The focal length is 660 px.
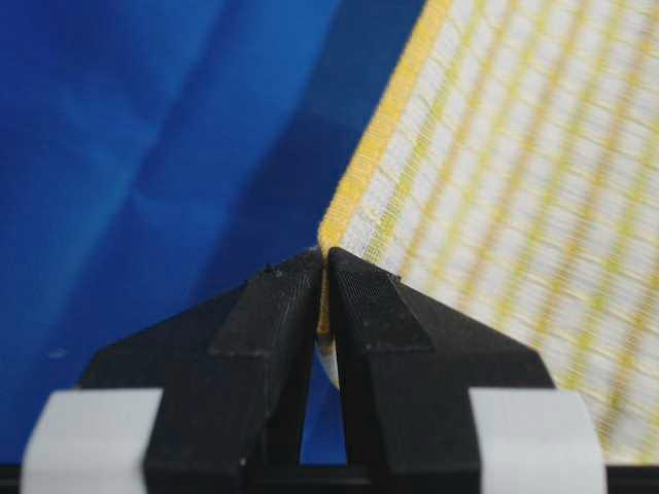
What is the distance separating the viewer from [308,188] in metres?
0.23

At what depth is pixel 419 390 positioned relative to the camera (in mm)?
78

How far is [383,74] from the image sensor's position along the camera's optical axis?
0.24m

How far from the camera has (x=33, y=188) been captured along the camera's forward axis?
233mm

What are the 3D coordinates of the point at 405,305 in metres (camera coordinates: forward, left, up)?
(0.112, -0.015, -0.011)

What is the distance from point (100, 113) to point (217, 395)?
0.614 feet

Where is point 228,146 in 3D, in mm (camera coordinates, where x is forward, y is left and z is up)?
(233, 32, 34)

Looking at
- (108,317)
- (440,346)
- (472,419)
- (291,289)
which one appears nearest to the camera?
(472,419)

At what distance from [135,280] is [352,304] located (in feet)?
0.42

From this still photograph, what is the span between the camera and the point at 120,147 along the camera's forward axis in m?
0.24

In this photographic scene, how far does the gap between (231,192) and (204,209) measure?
0.01 metres

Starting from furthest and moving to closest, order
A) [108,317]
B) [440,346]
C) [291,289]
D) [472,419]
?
1. [108,317]
2. [291,289]
3. [440,346]
4. [472,419]

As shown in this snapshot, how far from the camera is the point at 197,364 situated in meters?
0.09

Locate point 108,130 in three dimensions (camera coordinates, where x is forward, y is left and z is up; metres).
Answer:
(0.238, 0.076, 0.041)

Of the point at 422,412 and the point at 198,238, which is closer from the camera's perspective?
the point at 422,412

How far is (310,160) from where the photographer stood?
22.9 cm

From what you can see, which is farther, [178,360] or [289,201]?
[289,201]

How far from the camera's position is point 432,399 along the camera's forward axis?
76 mm

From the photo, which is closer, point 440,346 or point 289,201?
point 440,346

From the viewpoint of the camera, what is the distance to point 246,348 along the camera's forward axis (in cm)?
9.1

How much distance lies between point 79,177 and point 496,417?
198 millimetres

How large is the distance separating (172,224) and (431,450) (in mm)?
172
